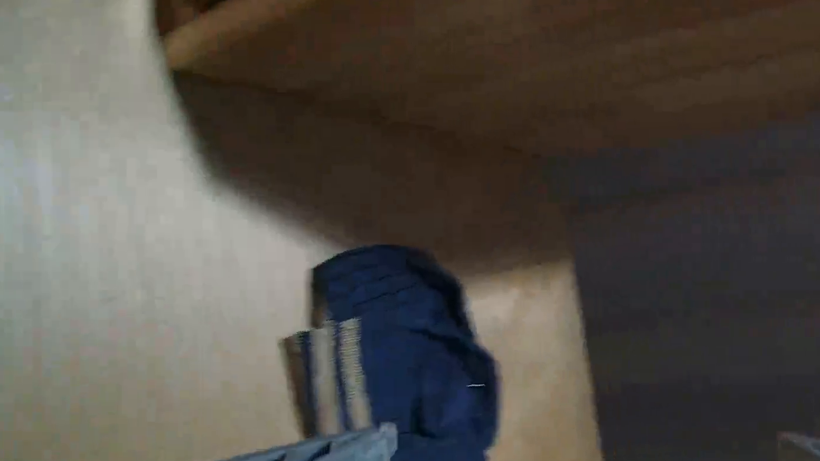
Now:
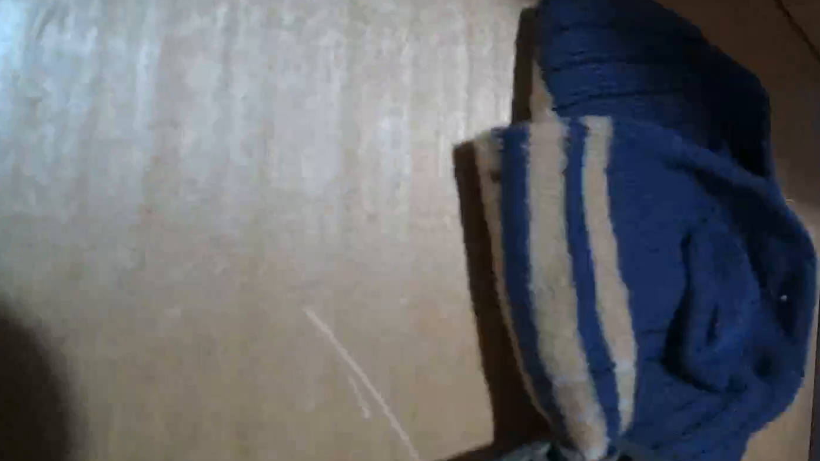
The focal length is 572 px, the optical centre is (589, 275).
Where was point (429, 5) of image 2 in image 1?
[286, 282]
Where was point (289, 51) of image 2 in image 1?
[242, 329]
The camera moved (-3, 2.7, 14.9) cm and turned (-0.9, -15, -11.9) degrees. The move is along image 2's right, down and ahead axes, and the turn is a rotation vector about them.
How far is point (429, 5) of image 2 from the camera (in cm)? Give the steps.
Match in image 1: (286, 282)
Lens distortion: too large to triangulate
Depth by eye ≈ 9.3 cm
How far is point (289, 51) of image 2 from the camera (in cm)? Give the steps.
Match in image 1: (242, 329)
Lens distortion: too large to triangulate
Depth by eye ≈ 7.4 cm
